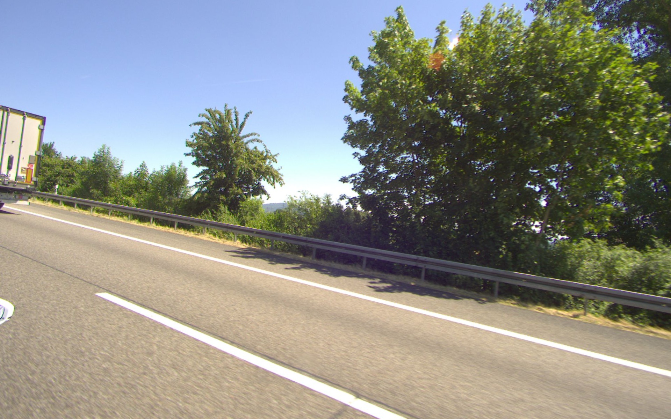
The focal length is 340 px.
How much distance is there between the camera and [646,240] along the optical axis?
2310 centimetres

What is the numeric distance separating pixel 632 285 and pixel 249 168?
17499 millimetres

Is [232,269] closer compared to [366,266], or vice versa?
[232,269]

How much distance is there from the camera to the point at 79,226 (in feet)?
43.8

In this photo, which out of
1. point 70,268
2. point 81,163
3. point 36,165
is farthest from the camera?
point 81,163

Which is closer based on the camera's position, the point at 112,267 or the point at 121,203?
the point at 112,267

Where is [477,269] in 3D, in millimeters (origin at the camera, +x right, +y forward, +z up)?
(3765, 9271, -1314)

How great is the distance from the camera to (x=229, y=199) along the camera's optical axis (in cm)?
1913

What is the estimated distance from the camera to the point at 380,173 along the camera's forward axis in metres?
15.6

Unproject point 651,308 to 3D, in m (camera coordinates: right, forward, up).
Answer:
(6.82, 7.49, -1.88)

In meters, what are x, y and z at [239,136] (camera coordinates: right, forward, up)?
(-5.64, 19.87, 4.60)

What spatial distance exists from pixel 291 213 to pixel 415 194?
6192 mm

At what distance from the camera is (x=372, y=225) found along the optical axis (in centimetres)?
1313

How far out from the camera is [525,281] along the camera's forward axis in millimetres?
10333

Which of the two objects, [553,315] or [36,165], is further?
[36,165]

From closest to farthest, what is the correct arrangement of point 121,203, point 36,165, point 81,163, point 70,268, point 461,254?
point 70,268 < point 461,254 < point 36,165 < point 121,203 < point 81,163

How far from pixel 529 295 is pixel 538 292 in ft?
0.91

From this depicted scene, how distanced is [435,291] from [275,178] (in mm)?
14510

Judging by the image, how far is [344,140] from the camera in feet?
40.8

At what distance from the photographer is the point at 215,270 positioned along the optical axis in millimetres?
7920

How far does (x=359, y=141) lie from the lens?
12.5m

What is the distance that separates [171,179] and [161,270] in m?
15.5

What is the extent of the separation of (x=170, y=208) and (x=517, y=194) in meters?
19.1
